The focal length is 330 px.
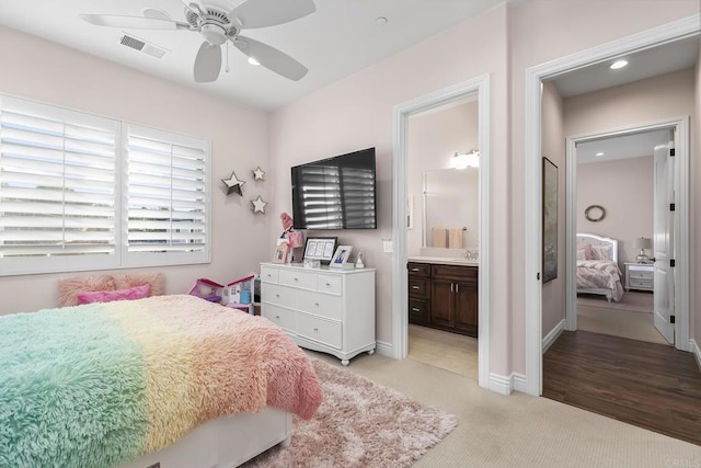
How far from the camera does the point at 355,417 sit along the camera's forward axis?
208 centimetres

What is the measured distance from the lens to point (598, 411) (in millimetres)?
2195

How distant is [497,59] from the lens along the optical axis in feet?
8.09

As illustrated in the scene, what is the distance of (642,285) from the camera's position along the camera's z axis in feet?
21.2

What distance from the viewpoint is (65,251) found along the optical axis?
2934 millimetres

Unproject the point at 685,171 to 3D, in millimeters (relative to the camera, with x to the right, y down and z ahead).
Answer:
(3287, -613, 3207)

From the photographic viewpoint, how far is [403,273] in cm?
313

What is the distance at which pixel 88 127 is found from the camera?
10.0ft

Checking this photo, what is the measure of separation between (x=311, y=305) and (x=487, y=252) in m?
1.71

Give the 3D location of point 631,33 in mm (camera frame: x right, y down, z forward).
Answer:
(1705, -1217, 1981)

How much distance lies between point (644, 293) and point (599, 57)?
6.45 metres

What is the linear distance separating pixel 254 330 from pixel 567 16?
2.85 m

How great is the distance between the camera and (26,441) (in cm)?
106

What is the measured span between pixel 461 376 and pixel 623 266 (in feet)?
20.7

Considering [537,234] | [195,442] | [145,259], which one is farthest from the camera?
[145,259]

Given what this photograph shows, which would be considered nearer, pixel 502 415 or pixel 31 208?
pixel 502 415

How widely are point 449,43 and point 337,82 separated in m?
1.31

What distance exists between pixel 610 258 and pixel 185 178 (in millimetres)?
8066

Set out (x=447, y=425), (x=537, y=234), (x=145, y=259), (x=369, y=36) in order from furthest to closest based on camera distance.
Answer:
(x=145, y=259) → (x=369, y=36) → (x=537, y=234) → (x=447, y=425)

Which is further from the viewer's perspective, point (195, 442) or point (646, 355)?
point (646, 355)

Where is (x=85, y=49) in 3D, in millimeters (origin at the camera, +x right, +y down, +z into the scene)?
(-2428, -1689, 2996)

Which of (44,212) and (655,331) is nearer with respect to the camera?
(44,212)

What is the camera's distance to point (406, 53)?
9.92 ft
